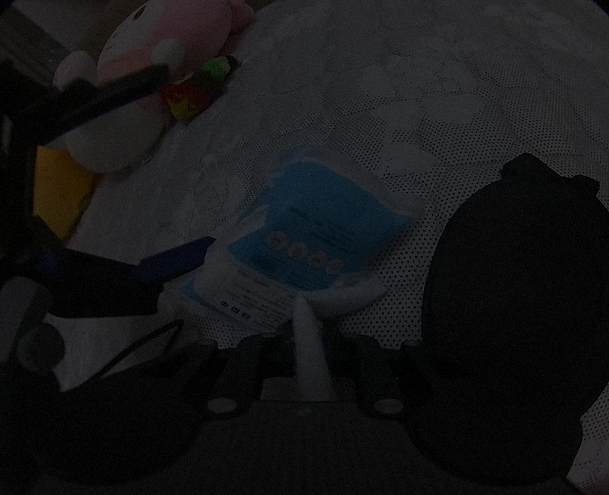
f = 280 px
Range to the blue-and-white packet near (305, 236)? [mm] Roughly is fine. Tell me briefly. 127 millimeters or so.
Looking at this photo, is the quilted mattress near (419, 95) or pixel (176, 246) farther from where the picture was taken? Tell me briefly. I'd go with pixel (176, 246).
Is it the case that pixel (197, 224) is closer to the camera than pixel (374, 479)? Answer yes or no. no
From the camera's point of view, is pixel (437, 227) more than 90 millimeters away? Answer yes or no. yes
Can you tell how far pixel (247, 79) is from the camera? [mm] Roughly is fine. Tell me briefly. 325 millimeters or so.
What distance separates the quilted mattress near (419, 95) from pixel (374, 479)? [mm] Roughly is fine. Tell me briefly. It comes to 238 millimeters.
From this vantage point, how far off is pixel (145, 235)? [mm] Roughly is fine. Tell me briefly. 291 millimeters from the camera.
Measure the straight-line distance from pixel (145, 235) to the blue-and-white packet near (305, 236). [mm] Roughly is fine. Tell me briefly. Straight line: 246 millimeters.
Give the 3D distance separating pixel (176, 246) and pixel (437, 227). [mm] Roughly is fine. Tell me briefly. 224 millimeters or so.
